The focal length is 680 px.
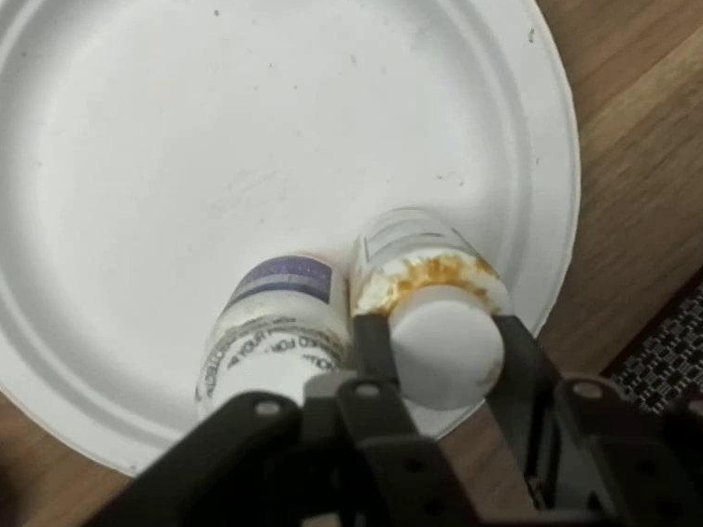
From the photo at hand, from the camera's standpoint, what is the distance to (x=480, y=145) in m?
0.23

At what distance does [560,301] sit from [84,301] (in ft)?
0.57

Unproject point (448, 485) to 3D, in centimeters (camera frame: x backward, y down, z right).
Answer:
(-9.4, 3.0, 1.3)

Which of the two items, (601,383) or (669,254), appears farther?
(669,254)

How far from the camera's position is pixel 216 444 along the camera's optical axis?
0.11m

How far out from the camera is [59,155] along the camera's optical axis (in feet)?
0.79

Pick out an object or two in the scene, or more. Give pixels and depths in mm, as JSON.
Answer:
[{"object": "white plate", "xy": [219, 97], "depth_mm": 236}]

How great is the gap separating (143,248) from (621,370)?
0.566 feet

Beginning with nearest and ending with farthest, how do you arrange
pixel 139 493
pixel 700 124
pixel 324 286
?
pixel 139 493, pixel 324 286, pixel 700 124

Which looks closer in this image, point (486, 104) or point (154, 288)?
point (486, 104)

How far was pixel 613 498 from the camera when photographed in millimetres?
93

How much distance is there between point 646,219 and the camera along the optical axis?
0.797 feet

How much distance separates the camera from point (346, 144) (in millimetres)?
239

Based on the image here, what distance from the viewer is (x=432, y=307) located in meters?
0.16

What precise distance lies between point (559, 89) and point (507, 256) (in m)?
0.06

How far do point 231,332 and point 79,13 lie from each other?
0.13 meters

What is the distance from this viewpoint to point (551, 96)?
0.22 m

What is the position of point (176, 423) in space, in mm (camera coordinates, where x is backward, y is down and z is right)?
(-255, 61, -66)
